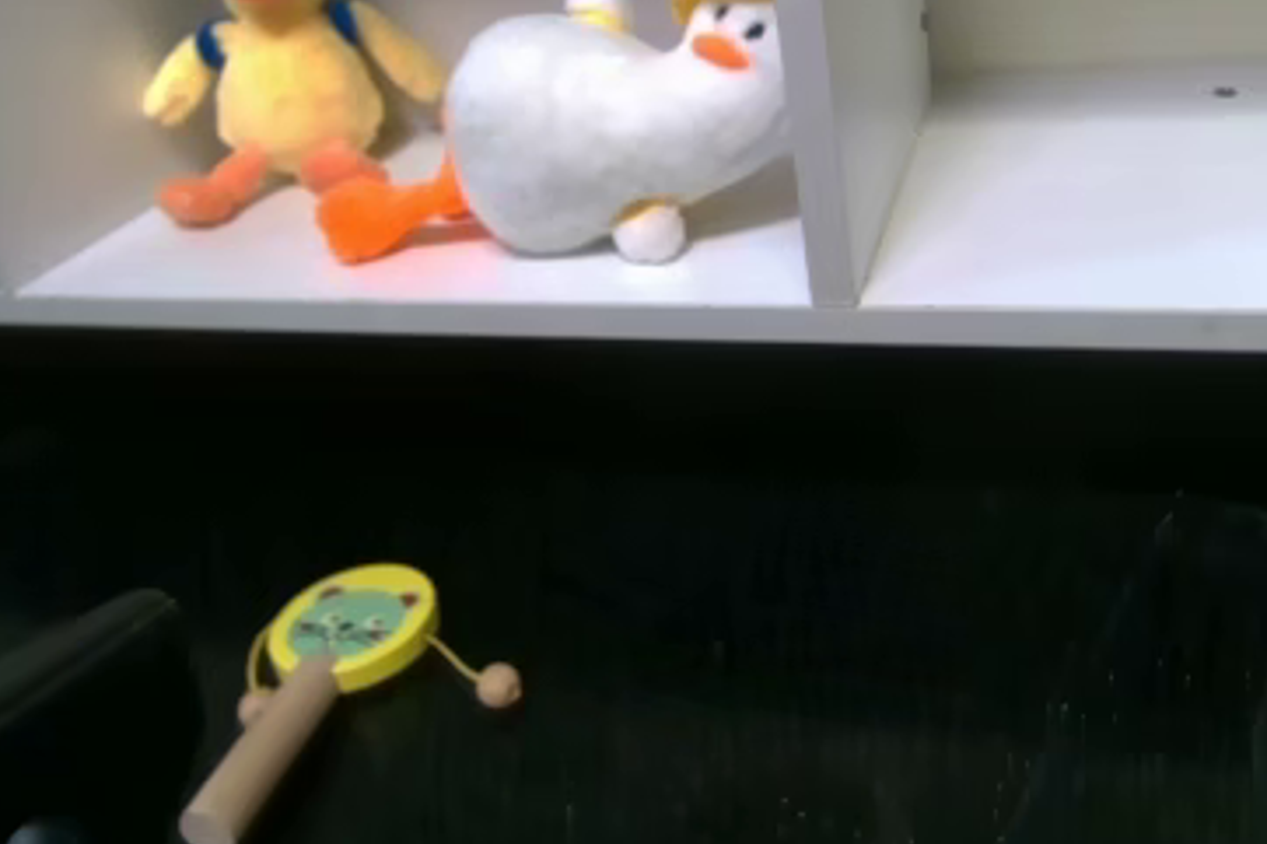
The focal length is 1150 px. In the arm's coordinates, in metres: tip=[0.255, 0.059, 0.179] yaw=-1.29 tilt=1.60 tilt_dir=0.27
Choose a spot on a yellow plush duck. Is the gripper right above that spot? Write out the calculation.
Yellow plush duck: at (264, 64)
Where the gripper would land: below the picture
Offset right in the picture ≈ -0.202 m
Offset up in the picture ≈ 0.366 m
Picture right, in the arm's axes = (cos(yaw), sin(yaw)) = (cos(-1.29), sin(-1.29)) = (0.277, -0.961)
Picture up, in the arm's axes = (-sin(yaw), cos(yaw)) = (0.961, 0.277)
Move = offset right × picture right + offset up × picture up = -0.202 × (0.277, -0.961) + 0.366 × (0.961, 0.277) = (0.296, 0.296) m
New position = tip + move = (0.255, 0.059) + (0.296, 0.296) = (0.551, 0.355) m
Length of the move = √(0.296² + 0.296²) = 0.419 m
Lined up (within 0.02 m)? 0.419 ≥ 0.02, so no
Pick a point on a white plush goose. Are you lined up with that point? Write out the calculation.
White plush goose: at (614, 127)
Where the gripper would land: below the picture
Offset right in the picture ≈ -0.048 m
Offset up in the picture ≈ 0.254 m
Picture right, in the arm's axes = (cos(yaw), sin(yaw)) = (cos(-1.29), sin(-1.29)) = (0.277, -0.961)
Picture up, in the arm's axes = (-sin(yaw), cos(yaw)) = (0.961, 0.277)
Move = offset right × picture right + offset up × picture up = -0.048 × (0.277, -0.961) + 0.254 × (0.961, 0.277) = (0.231, 0.116) m
New position = tip + move = (0.255, 0.059) + (0.231, 0.116) = (0.486, 0.175) m
Length of the move = √(0.231² + 0.116²) = 0.258 m
Lined up (within 0.02 m)? 0.258 ≥ 0.02, so no
